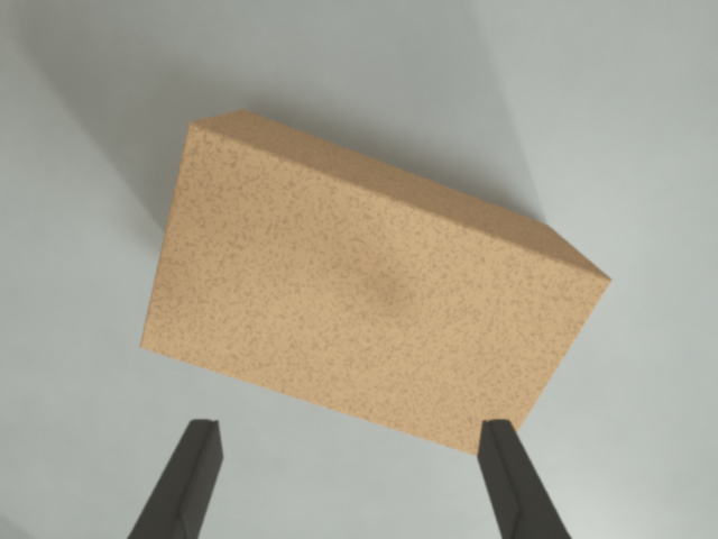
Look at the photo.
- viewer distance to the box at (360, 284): 0.156 metres
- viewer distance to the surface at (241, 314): 0.162 metres
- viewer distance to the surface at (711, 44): 0.183 metres
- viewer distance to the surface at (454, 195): 0.191 metres
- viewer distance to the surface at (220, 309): 0.161 metres
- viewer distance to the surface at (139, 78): 0.194 metres
